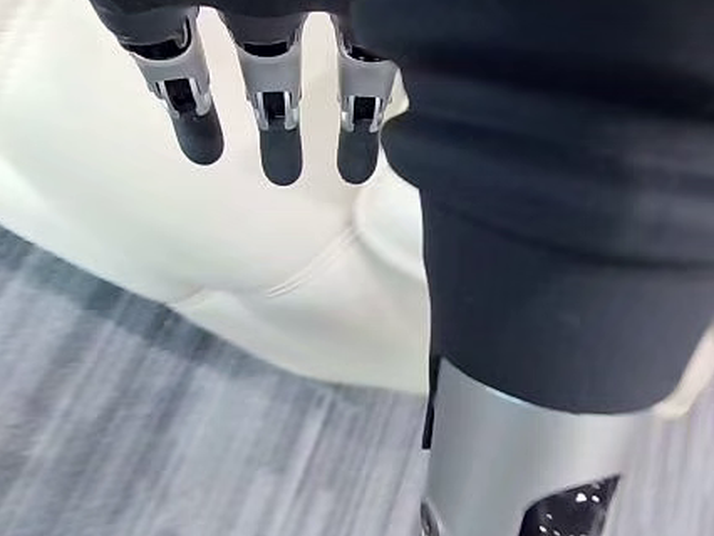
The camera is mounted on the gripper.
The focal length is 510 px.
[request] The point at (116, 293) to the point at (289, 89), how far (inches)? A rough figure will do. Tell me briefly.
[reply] A string stretched from the point at (116, 293) to the point at (289, 89) would measure 21 inches.
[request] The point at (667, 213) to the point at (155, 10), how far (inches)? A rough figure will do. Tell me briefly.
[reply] A string stretched from the point at (667, 213) to the point at (155, 10) would measure 3 inches.
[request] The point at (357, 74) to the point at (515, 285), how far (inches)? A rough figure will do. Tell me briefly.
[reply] A string stretched from the point at (357, 74) to the point at (515, 285) would measure 4 inches.
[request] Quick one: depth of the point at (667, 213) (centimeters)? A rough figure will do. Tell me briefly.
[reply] The depth of the point at (667, 213) is 5 centimeters.
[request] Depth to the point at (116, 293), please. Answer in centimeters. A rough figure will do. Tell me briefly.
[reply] From the viewpoint of this photo, the point at (116, 293) is 61 centimeters away.
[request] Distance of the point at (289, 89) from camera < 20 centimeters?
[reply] yes
